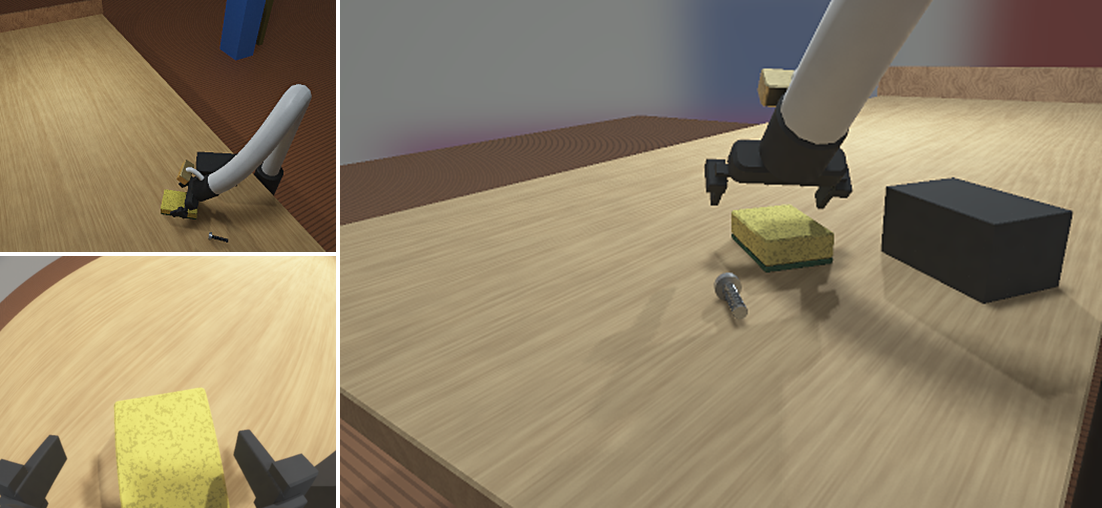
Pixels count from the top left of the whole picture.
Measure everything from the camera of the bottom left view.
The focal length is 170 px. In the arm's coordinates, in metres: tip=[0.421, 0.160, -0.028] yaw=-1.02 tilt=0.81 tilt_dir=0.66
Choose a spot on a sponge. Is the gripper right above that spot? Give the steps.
Sponge: pixel (169, 460)
Spot straight below the gripper: (152, 452)
Gap right in the image ≈ 0.011 m
Gap up in the image ≈ -0.007 m
Image right, in the arm's axes = (cos(yaw), sin(yaw)) = (cos(-1.02), sin(-1.02)) = (0.523, -0.852)
Image up, in the arm's axes = (-sin(yaw), cos(yaw)) = (0.852, 0.523)
Move = gap right × image right + gap up × image up = 0.011 × (0.523, -0.852) + (-0.007) × (0.852, 0.523) = (0.000, -0.013) m
New position = tip + move = (0.421, 0.160) + (0.000, -0.013) = (0.421, 0.147) m
Length of the move = √(0.000² + (-0.013)²) = 0.013 m
Lined up (within 0.02 m)? 0.013 < 0.02, so yes
